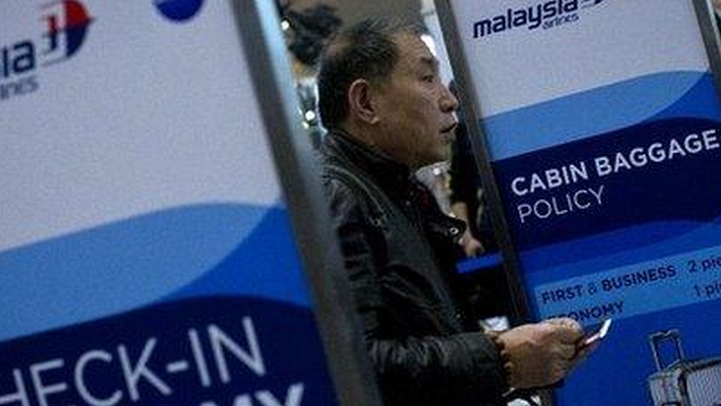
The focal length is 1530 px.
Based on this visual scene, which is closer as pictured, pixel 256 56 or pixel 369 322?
pixel 256 56

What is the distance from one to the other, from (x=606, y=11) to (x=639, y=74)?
179 millimetres

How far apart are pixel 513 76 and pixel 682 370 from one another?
88 centimetres

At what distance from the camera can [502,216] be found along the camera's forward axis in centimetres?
406

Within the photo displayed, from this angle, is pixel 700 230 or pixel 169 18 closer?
pixel 169 18

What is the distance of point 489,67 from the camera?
403cm

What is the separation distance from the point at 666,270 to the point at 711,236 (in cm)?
15

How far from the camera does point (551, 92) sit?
397 cm

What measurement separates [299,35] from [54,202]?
984 cm

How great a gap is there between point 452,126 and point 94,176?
127 centimetres

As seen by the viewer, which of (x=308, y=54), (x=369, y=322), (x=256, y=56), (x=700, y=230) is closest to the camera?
(x=256, y=56)

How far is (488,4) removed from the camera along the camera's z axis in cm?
401

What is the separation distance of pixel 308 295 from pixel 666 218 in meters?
2.44

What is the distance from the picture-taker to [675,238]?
3.89 meters

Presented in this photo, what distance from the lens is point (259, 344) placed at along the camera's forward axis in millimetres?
1612

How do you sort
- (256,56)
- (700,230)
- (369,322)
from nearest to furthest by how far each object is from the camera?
1. (256,56)
2. (369,322)
3. (700,230)

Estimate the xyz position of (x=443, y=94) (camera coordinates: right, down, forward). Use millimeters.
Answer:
(150, -198, 2784)

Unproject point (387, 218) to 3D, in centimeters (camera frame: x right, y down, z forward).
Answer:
(4, 3, 250)

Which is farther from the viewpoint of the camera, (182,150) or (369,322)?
(369,322)

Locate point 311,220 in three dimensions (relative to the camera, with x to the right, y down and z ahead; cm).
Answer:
(-5, 2, 158)

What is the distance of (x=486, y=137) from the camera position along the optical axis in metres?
4.05

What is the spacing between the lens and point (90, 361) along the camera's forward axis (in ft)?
5.51

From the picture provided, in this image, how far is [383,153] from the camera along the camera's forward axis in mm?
2722
